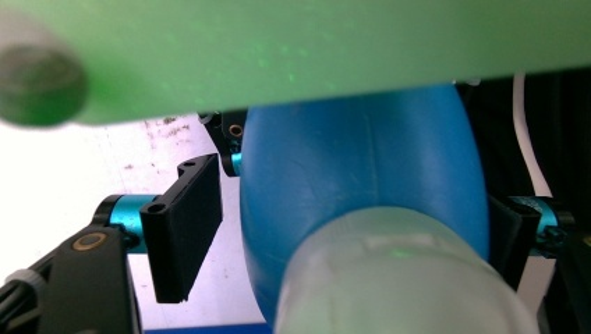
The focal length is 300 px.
I'm wondering how far point (x=190, y=185) is from the bottle at (x=363, y=173). In inches, please. Answer in JSON.
=> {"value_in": 2.3}
how far is it point (x=114, y=183) to point (x=558, y=194)
In inches, please. Answer in JSON.
=> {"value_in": 17.8}
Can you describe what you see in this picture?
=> A rounded blue object with a pale, translucent cap-like part sits between black gripper fingers, with a blurry green surface across the top and a white surface behind.
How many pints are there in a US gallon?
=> 8 pints
I'm wondering how far point (x=114, y=177) is from point (x=41, y=279). In inches, please. Answer in JSON.
=> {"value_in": 9.5}
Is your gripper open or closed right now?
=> Open, around a blue object
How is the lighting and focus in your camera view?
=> The left side is very bright and washed out, and the nearest green parts are blurry.
